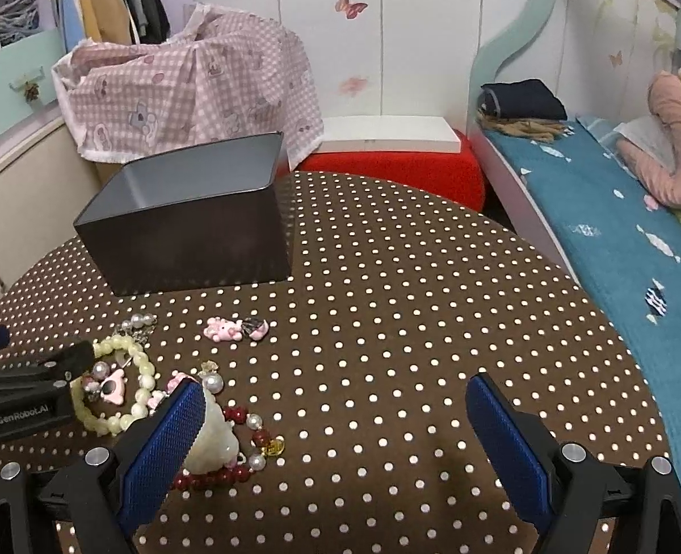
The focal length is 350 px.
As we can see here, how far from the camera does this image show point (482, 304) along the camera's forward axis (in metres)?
0.203

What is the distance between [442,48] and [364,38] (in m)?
0.318

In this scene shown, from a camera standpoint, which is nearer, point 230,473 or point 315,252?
point 230,473

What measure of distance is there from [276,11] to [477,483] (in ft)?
4.990

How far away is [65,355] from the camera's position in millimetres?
145

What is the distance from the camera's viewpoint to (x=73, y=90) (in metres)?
0.636

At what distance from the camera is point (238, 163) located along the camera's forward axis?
10.30 inches

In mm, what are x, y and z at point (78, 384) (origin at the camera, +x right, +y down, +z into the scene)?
(-164, 66, 168)

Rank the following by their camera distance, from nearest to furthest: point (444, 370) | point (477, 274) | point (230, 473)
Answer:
point (230, 473), point (444, 370), point (477, 274)

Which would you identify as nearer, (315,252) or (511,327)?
(511,327)

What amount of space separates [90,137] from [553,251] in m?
1.205

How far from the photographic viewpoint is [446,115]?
4.495ft

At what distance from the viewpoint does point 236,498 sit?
0.423 feet

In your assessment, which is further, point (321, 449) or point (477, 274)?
point (477, 274)

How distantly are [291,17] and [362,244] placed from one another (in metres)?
1.335

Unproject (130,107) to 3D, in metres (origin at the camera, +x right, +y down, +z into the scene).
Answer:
(-0.500, -0.414, 0.665)

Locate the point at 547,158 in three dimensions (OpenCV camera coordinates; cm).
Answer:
(69.7, -40.4, 98.8)

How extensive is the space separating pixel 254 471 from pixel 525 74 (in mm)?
1627

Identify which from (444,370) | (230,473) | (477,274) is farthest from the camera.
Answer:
(477,274)

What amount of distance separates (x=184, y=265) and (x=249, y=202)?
0.220 ft

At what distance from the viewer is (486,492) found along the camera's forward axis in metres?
0.124

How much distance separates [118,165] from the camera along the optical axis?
804mm

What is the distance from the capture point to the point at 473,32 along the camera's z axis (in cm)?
109.4
